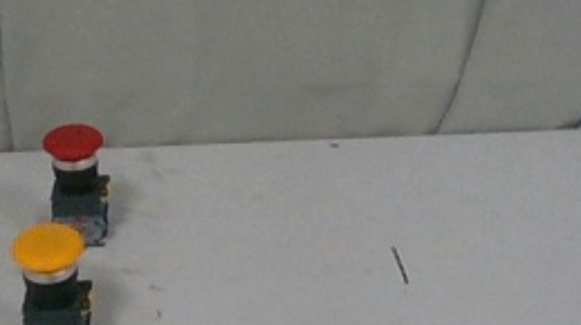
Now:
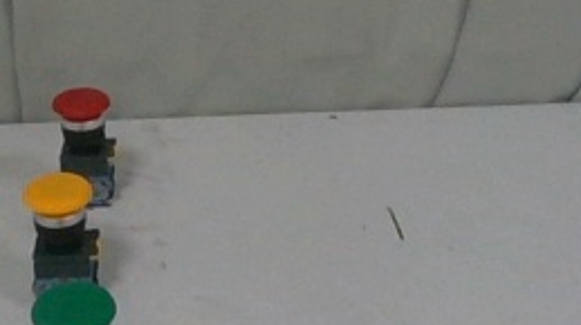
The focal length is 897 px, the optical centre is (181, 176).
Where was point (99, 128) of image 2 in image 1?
[92, 167]
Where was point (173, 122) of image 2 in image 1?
[169, 149]
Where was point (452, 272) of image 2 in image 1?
[459, 321]
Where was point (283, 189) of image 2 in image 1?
[283, 226]
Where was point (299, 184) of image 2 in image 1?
[300, 221]
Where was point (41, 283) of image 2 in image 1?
out of view
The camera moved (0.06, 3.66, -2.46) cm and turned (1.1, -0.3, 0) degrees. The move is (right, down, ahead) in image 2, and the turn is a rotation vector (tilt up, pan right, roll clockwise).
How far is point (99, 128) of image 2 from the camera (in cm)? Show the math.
Match in image 1: (92, 167)
Lens distortion: small
With the camera's turn undone = (92, 167) rotated by (-1.1, 0.3, 0) degrees = (97, 184)
Shift in y = 184 − 128 = 56 px
Pixels from centre = 184 − 176 = 8 px
Depth = (focal length × move down − pixels from centre × move ahead) ÷ shift = (897 × 3.66 − 8 × (-2.46)) ÷ 56 = (3283.02 − (-19.68)) ÷ 56 = 3302.7 ÷ 56 = 59.0 cm
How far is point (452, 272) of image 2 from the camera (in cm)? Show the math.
Match in image 1: (459, 321)
Lens distortion: small
With the camera's turn undone = (459, 321) rotated by (-1.1, 0.3, 0) degrees = (465, 339)
Shift in y = 339 − 272 = 67 px
Pixels from centre = 339 − 176 = 163 px
Depth = (focal length × move down − pixels from centre × move ahead) ÷ shift = (897 × 3.66 − 163 × (-2.46)) ÷ 67 = (3283.02 − (-400.98)) ÷ 67 = 3684 ÷ 67 = 55.0 cm
